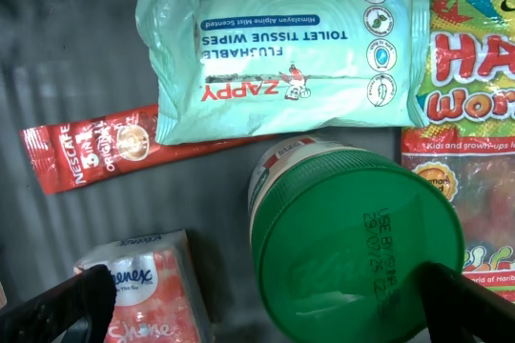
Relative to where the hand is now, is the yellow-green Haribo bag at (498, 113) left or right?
It's right for the yellow-green Haribo bag at (498, 113).

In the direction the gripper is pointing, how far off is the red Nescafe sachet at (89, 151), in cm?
About 7.5 centimetres.

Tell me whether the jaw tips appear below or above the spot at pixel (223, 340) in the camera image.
In the camera image, the jaw tips are above the spot at pixel (223, 340).

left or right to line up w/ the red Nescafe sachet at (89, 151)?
My answer: left.

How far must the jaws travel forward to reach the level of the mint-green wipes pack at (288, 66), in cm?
Roughly 7.0 centimetres ahead of the tips.

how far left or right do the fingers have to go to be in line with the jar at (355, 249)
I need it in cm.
2.5 centimetres to the right, more or less.

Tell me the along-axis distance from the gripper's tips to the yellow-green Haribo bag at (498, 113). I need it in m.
Looks like 0.074 metres.

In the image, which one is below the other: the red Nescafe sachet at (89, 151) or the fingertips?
In the image, the fingertips are below the red Nescafe sachet at (89, 151).

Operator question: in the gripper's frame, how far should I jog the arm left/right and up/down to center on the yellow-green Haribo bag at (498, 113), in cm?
Shift 11.1 centimetres to the right and 3.3 centimetres up.

